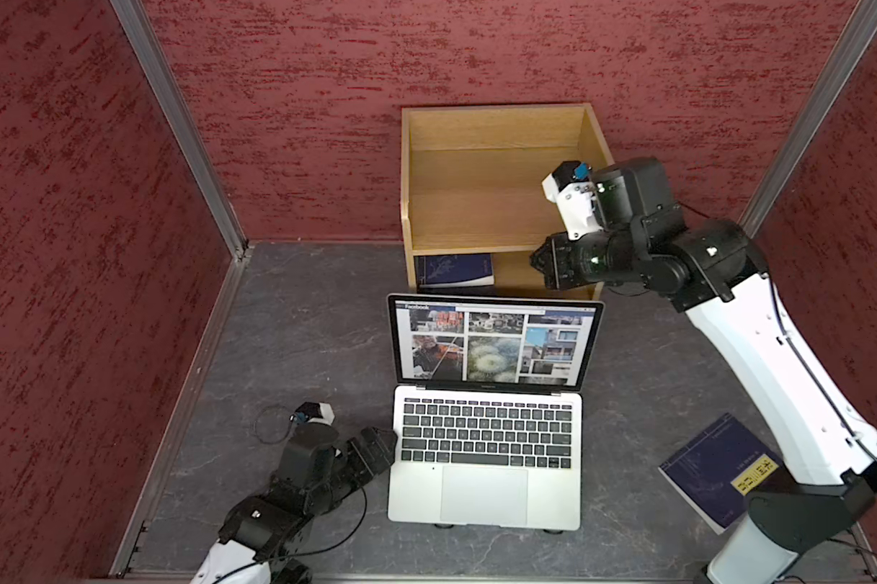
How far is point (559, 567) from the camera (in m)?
0.802
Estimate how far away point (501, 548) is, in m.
0.818
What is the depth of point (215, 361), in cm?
103.7
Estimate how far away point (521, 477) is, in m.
0.838
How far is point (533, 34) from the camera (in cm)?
88.4
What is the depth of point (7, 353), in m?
0.639
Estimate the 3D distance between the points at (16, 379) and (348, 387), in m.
0.489
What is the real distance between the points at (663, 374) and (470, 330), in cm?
47.2
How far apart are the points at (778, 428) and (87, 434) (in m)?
0.901
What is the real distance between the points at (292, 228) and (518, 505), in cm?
80.7
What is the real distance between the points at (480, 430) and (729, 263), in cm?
50.7
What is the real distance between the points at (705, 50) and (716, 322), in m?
0.662
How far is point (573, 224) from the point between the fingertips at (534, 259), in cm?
10.9
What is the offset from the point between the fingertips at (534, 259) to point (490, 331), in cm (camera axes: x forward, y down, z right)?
5.5, 10.1, -5.7
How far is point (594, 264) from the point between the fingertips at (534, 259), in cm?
13.9
